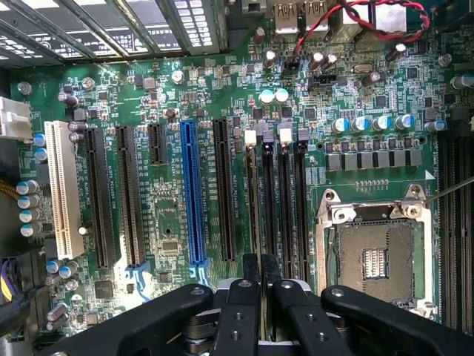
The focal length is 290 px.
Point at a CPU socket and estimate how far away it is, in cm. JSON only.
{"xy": [378, 259], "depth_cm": 19.2}
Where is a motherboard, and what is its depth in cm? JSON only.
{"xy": [164, 223], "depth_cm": 19.5}
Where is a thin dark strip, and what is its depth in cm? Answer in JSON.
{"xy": [258, 240], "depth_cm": 19.2}
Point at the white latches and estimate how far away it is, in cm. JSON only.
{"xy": [251, 136], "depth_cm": 17.3}
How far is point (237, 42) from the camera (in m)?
0.187
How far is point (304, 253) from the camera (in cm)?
19.2
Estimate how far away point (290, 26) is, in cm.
16.9
